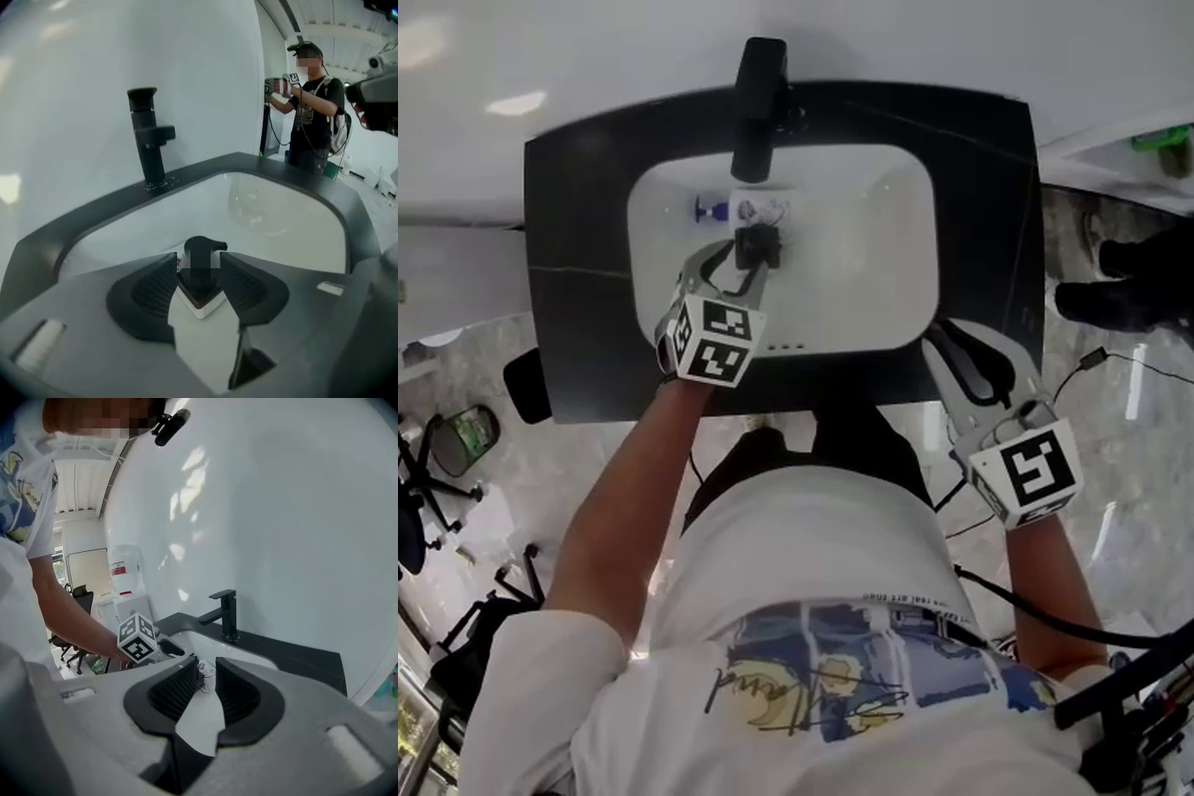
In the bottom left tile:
> Need to know if point (183,618) is further from the camera than the small bottle at (204,672).
yes
> Tell me the distance from the viewpoint to point (134,623). In centimetres, please.
25.1 centimeters
> What is the depth value of point (106,609), in centimetres?
138.4 centimeters
> distance camera point (213,680)
In centimetres, please.
37.8 centimeters
